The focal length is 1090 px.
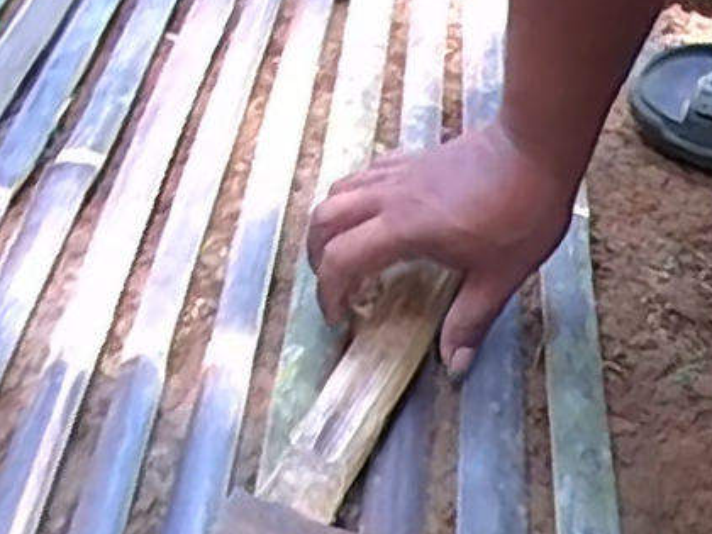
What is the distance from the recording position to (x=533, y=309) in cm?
61.3

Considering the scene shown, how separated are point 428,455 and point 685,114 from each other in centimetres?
30.3

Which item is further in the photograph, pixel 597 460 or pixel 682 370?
pixel 682 370

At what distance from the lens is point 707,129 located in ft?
2.257

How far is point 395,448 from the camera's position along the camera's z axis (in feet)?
1.794

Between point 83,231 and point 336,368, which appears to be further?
point 83,231

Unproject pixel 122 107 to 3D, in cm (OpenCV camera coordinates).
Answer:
(-15.3, -10.8, 75.0)

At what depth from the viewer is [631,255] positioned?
0.657 metres

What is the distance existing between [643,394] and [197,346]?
24.2 cm

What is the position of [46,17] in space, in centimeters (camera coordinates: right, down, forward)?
(-23.0, -19.0, 85.0)

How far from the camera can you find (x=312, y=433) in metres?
0.531

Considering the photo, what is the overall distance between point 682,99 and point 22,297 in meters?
0.423

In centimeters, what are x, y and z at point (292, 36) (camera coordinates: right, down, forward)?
(-4.6, -17.4, 82.3)

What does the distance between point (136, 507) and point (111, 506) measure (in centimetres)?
1.1

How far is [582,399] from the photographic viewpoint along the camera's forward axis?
55.7 centimetres

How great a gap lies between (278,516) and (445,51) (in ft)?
1.368

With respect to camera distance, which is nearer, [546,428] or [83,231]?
[546,428]

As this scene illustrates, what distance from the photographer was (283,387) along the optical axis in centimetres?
57.2

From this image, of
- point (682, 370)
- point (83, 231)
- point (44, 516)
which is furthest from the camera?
point (83, 231)

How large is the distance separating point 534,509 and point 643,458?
0.064 metres

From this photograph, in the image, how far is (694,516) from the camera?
523 millimetres

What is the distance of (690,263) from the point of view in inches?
25.59

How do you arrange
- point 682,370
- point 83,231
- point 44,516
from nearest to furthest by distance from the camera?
point 44,516
point 682,370
point 83,231
